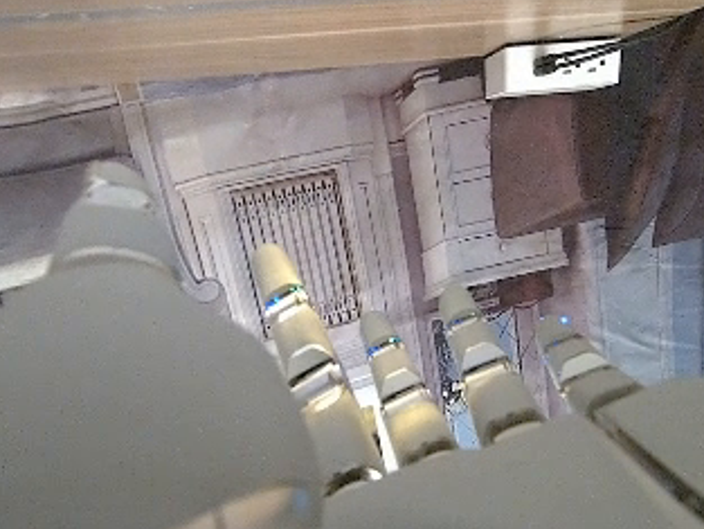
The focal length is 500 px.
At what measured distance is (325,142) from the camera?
658mm

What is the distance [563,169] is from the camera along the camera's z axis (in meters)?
0.699

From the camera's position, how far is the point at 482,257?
709 mm

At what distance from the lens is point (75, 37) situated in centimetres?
41.7

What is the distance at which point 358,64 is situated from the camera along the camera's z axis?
0.634 m

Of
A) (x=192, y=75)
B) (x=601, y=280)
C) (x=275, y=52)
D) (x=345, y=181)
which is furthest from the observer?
(x=601, y=280)

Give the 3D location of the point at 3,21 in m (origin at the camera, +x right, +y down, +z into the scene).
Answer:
(-0.240, -0.152, 0.369)

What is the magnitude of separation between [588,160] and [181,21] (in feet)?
1.796

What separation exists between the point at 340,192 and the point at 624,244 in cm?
42.2

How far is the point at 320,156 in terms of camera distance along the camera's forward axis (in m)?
0.660

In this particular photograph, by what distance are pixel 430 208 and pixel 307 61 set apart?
0.230 metres

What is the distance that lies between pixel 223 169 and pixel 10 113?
0.247 metres

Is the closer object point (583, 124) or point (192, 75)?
point (192, 75)

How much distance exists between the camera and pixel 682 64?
684mm

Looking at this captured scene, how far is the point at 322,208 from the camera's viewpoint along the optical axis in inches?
26.32

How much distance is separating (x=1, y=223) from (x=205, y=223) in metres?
0.238

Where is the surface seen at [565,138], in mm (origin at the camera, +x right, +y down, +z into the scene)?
(289, -154, 692)

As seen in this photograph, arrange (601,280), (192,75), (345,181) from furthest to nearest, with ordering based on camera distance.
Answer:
1. (601,280)
2. (345,181)
3. (192,75)

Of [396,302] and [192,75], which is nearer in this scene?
[192,75]

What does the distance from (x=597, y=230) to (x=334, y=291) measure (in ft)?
1.280

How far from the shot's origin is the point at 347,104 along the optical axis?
0.656m

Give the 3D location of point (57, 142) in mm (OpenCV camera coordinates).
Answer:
(-350, -130, 620)

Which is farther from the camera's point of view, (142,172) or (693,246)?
(693,246)
